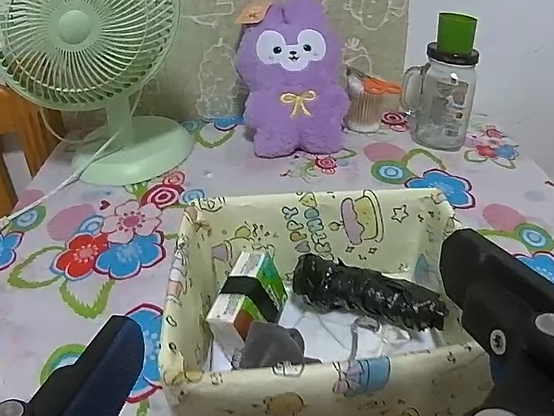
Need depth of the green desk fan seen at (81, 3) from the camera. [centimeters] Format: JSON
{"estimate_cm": 34.5}
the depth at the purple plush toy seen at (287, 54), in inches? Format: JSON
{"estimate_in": 21.2}
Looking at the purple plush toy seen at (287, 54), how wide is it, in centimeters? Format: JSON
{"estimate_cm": 12.1}
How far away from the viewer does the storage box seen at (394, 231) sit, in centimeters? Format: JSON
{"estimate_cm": 34.1}
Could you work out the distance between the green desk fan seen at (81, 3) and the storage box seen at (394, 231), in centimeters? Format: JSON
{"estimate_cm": 35.4}
